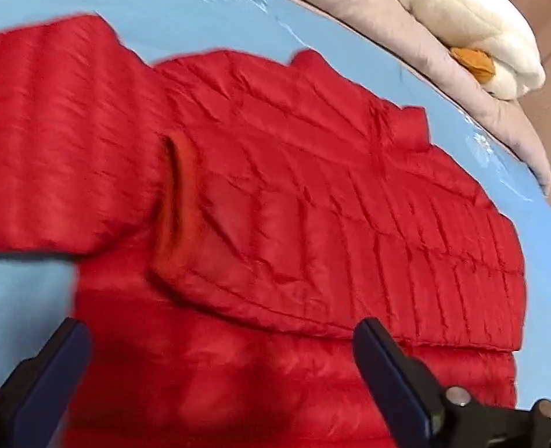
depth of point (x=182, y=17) 34.1cm.
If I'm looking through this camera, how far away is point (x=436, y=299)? 24.8cm.
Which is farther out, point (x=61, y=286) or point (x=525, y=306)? Point (x=525, y=306).
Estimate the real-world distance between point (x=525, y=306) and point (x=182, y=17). 50.5cm.
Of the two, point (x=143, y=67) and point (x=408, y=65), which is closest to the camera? Point (x=143, y=67).
